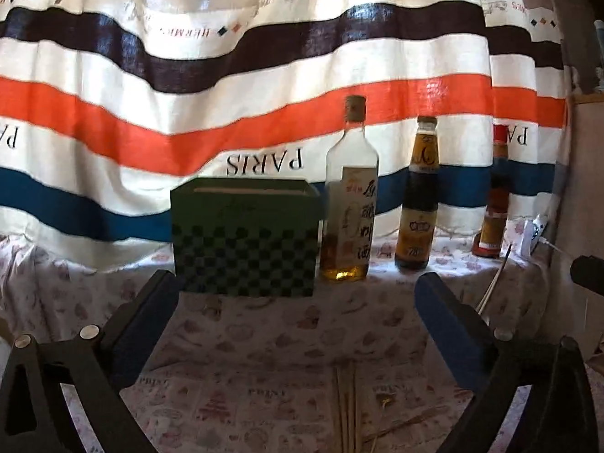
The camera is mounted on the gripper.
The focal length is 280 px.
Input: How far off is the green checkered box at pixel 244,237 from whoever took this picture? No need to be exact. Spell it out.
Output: Twelve inches.
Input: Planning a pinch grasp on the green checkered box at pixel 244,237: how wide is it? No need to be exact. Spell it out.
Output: Seven inches.
